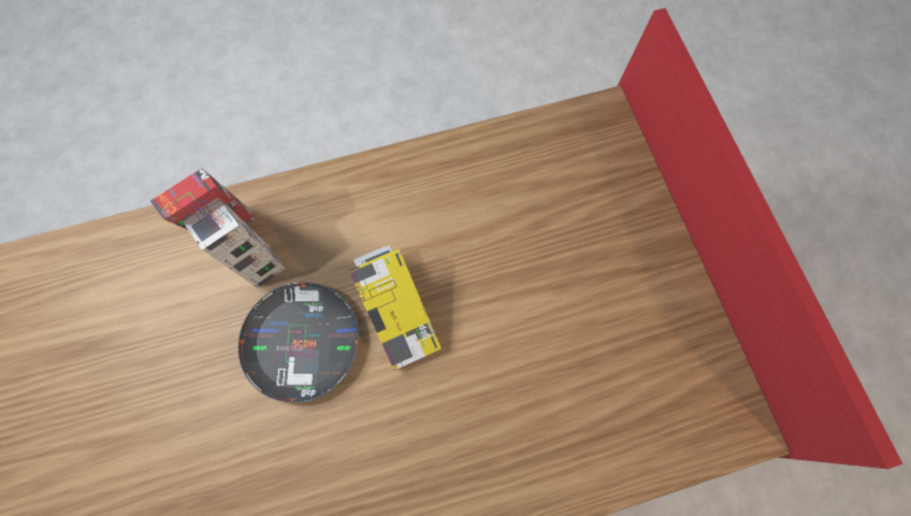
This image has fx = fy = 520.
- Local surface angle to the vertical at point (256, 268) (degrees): 0 deg
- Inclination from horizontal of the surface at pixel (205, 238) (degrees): 1 deg
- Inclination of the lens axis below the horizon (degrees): 72 deg
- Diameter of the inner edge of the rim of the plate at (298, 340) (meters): 0.182 meters
